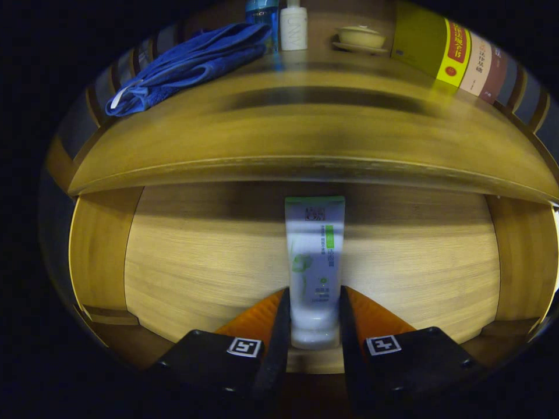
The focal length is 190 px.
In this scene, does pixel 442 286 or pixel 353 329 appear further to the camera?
pixel 442 286

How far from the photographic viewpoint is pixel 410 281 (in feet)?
0.433

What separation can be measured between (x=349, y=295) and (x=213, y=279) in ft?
0.405

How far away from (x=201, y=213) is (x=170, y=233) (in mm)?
50

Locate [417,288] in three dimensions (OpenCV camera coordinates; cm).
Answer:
(12.5, 8.6, 12.7)

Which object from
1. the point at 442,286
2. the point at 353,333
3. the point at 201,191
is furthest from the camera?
the point at 201,191

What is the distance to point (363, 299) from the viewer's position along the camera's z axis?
0.109 m

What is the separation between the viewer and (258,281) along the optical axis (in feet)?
0.516

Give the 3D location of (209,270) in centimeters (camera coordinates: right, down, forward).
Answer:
(-7.0, 6.6, 16.9)

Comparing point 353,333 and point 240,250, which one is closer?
point 353,333

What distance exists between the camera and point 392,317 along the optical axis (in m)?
0.078

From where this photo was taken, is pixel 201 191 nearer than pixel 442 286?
No

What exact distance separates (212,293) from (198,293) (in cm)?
1.7

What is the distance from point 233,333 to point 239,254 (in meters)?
0.094

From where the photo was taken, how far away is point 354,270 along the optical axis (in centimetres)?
14.6

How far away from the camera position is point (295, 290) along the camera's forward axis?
0.126m

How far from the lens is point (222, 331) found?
8.0 centimetres

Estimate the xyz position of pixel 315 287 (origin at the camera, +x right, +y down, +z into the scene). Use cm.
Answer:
(2.4, 6.4, 12.4)

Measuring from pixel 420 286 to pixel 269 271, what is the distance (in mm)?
143

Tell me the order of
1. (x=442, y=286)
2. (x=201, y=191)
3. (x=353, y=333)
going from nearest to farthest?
(x=353, y=333) → (x=442, y=286) → (x=201, y=191)

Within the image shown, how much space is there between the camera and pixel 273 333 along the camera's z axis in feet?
0.264

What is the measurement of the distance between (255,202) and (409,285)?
0.172 metres

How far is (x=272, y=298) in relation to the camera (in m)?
0.129
